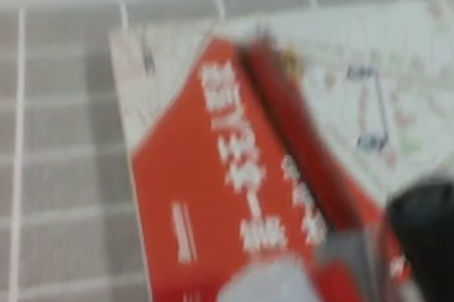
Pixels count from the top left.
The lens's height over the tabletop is 0.263 metres.
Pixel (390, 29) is 0.017 metres above the tabletop.
